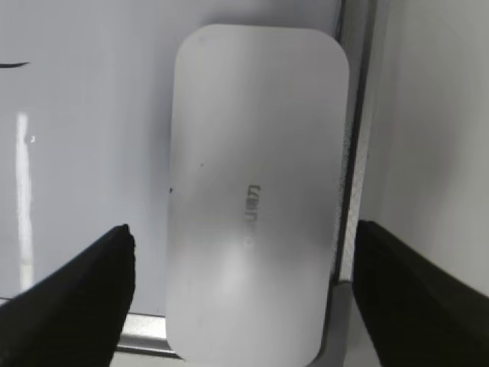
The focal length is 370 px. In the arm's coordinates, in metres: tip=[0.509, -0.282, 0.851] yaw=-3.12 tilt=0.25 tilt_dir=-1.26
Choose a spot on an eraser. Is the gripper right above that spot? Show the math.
Eraser: at (256, 191)
Where the gripper would land: (245, 229)
Offset right in the image ~ 0.004 m
Offset up in the image ~ 0.014 m
Image right, in the arm's axes = (cos(yaw), sin(yaw)) = (cos(-3.12), sin(-3.12)) = (-1.000, -0.022)
Image up, in the arm's axes = (-sin(yaw), cos(yaw)) = (0.022, -1.000)
Move = offset right * image right + offset up * image up = 0.004 * (-1.000, -0.022) + 0.014 * (0.022, -1.000) = (-0.004, -0.014) m
New position = tip + move = (0.509, -0.282) + (-0.004, -0.014) = (0.505, -0.296) m
Length of the move = sqrt((-0.004)**2 + (-0.014)**2) = 0.015 m
Lined up (within 0.02 m)? 0.015 < 0.02, so yes
